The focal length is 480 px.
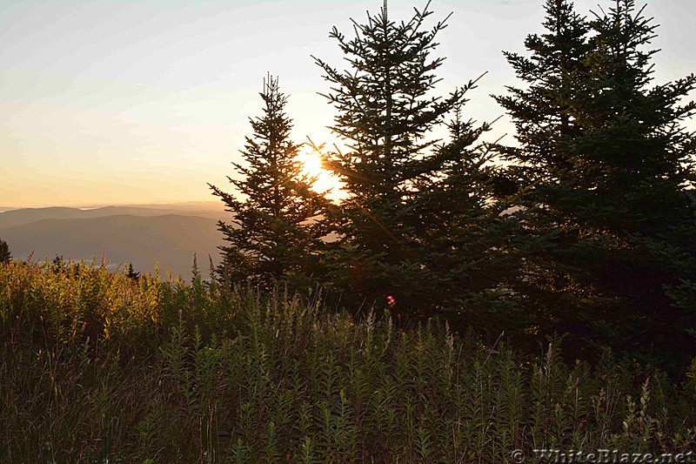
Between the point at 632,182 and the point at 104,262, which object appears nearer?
the point at 104,262

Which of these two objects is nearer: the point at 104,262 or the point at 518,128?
the point at 104,262

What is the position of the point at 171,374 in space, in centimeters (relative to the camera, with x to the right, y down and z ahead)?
(-165, 133, 450)

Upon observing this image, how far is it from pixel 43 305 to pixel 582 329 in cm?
1167

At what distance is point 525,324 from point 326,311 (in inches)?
169

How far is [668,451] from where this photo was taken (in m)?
4.39

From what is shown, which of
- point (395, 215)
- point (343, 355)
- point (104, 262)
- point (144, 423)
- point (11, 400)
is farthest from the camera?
point (395, 215)

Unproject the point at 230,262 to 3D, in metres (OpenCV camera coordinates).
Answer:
(-4.11, 1.06, 16.78)

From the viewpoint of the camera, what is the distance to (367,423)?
14.0 ft

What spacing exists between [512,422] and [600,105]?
1028cm

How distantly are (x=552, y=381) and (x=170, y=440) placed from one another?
3630mm

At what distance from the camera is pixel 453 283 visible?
10234 millimetres

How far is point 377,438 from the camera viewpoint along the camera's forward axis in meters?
4.14

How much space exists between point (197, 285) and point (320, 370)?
2498mm

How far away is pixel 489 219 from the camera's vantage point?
10.7 meters

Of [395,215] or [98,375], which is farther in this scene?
[395,215]

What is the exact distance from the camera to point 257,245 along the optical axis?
16.7 meters

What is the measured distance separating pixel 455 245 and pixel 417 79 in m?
3.86

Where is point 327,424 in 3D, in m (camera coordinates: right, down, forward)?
(-0.15, 1.37, 3.42)

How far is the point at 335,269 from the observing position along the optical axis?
10.9 metres

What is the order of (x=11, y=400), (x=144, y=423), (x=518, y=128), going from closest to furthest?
(x=144, y=423)
(x=11, y=400)
(x=518, y=128)

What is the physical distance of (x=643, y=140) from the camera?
11.0 meters

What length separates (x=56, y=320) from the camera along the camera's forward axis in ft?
17.6
